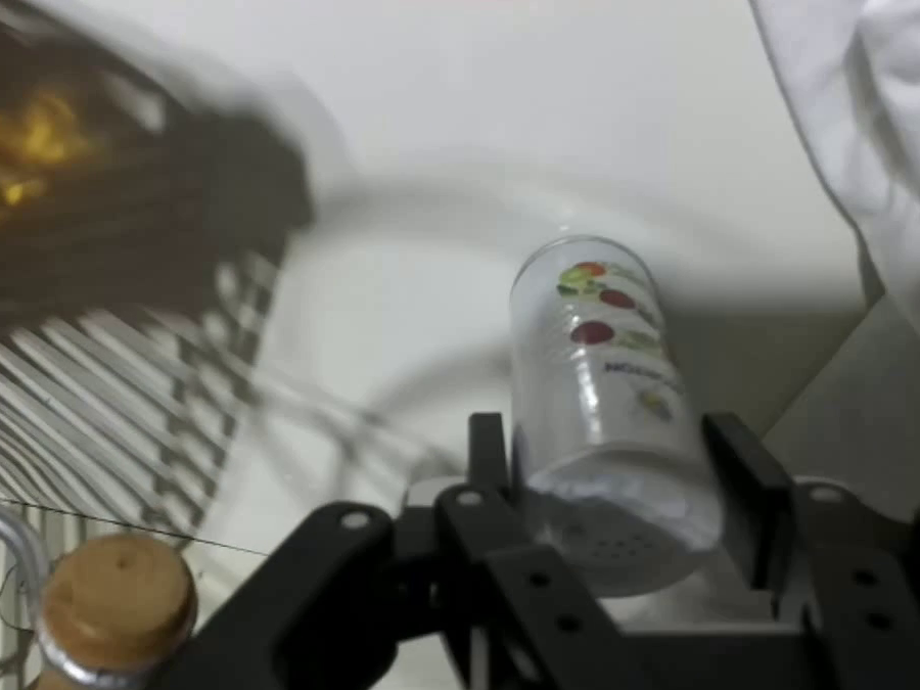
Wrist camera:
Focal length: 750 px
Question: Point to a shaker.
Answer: 597,347

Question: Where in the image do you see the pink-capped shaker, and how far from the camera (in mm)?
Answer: Not found.

